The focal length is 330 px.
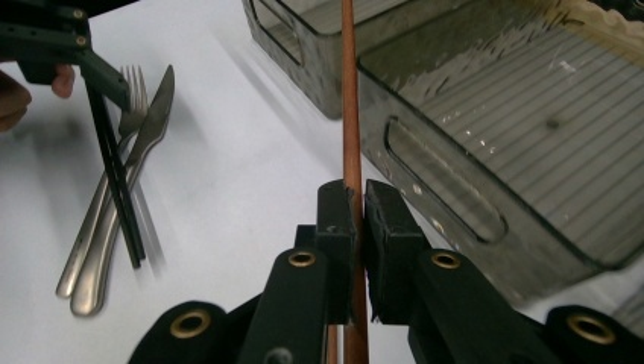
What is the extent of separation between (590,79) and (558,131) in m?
0.068

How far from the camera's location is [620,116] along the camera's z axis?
0.801 ft

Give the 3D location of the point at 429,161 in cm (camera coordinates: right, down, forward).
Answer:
(5.7, -1.1, 17.6)

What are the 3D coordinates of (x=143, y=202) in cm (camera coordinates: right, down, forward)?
(-13.0, 1.5, 24.1)

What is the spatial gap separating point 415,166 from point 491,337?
149 millimetres

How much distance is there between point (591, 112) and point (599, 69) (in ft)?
0.178

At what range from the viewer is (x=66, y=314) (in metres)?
0.201

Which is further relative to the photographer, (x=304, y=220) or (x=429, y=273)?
(x=304, y=220)

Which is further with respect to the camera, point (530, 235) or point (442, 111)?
point (442, 111)

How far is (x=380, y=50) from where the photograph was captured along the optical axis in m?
0.194

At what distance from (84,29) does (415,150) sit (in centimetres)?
23.4

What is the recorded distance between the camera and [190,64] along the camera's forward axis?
1.058ft

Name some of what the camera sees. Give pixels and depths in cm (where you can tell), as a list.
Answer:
- smoky plastic bins (492,143): 24.0 cm
- brown wooden chopstick (350,91)

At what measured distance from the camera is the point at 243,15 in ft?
1.181

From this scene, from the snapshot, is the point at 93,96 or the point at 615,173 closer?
the point at 615,173

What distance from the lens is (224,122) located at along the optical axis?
10.91 inches

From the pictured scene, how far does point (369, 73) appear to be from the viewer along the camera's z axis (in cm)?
18.0

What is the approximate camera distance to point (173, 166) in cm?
25.6
